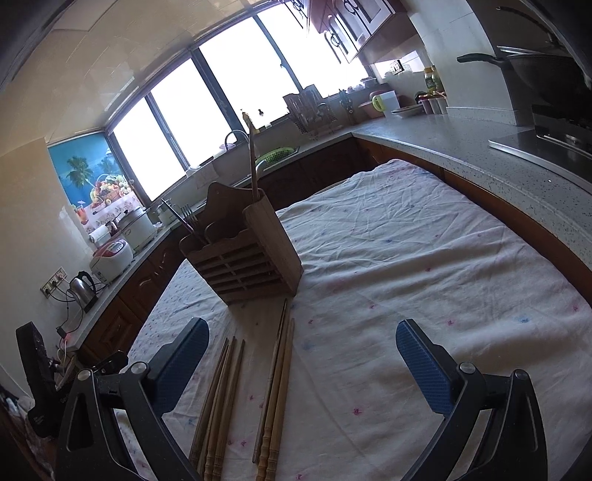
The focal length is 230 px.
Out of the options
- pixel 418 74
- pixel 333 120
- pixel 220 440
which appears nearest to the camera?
pixel 220 440

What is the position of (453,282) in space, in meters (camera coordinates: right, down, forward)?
(0.165, 0.030, 0.205)

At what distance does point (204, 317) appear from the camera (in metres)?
0.379

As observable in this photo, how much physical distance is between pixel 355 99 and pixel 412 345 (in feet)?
6.081

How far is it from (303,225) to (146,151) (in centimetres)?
237.0

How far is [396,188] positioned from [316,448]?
469mm

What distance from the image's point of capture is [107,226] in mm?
1436

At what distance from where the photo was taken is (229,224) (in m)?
0.326

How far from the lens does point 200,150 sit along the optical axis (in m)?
1.900

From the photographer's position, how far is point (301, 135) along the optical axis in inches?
64.04

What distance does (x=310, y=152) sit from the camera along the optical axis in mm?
1236

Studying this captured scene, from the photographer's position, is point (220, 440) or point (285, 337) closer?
point (220, 440)

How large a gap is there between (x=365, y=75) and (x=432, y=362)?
2.175 meters

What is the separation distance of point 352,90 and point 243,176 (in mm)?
1168

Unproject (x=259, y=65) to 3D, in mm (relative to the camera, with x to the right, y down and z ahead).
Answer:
(-367, -1666, 1477)

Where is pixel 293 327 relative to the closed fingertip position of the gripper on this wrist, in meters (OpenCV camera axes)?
(-0.009, 0.054, 0.140)

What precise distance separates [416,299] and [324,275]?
0.141m

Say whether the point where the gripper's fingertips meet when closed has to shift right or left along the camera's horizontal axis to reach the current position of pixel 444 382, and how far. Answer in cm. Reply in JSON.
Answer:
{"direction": "right", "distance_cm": 5.0}

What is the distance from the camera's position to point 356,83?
4.894ft

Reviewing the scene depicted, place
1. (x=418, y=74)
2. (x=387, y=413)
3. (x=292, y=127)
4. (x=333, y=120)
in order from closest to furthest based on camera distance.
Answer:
(x=387, y=413) < (x=418, y=74) < (x=333, y=120) < (x=292, y=127)

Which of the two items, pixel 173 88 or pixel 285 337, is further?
pixel 173 88

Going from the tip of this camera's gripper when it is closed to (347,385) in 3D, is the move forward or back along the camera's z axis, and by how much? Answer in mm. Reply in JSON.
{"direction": "forward", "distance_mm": 48}

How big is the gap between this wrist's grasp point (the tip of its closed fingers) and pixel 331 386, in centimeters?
10.5

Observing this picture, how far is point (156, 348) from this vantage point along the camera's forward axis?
36.2 centimetres

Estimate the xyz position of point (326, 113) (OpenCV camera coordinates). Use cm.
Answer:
(18.6, -100.1, 139.7)

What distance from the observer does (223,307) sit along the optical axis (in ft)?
1.243
